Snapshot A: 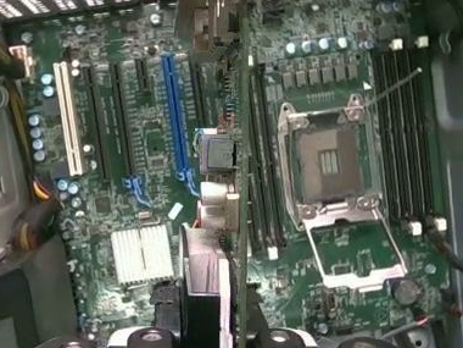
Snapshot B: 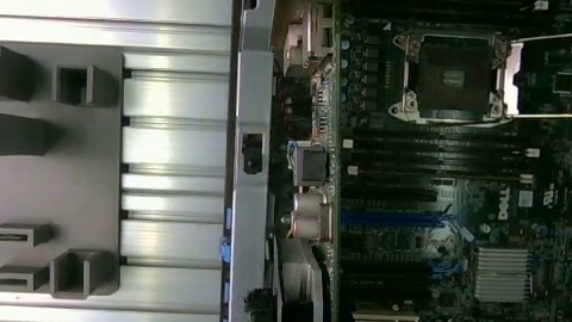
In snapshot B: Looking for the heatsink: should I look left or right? right
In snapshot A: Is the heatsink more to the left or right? left
